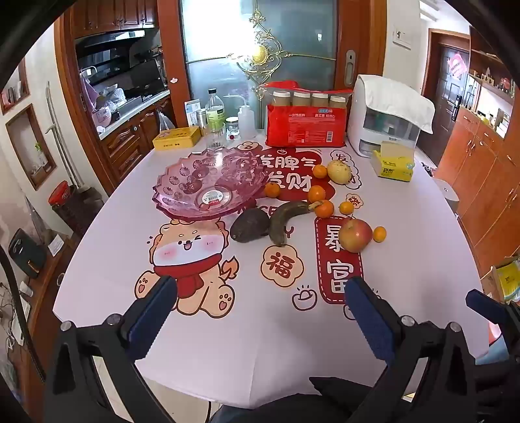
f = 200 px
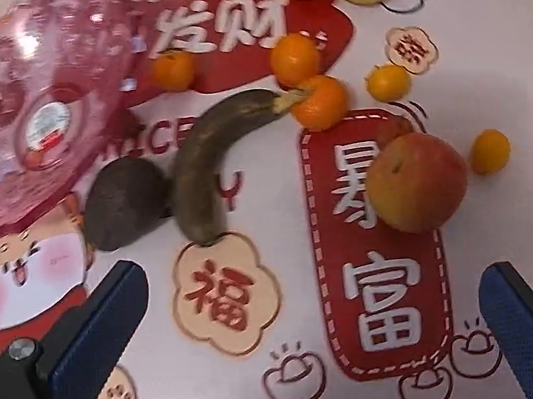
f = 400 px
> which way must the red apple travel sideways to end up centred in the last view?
left
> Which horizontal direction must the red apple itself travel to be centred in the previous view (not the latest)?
left
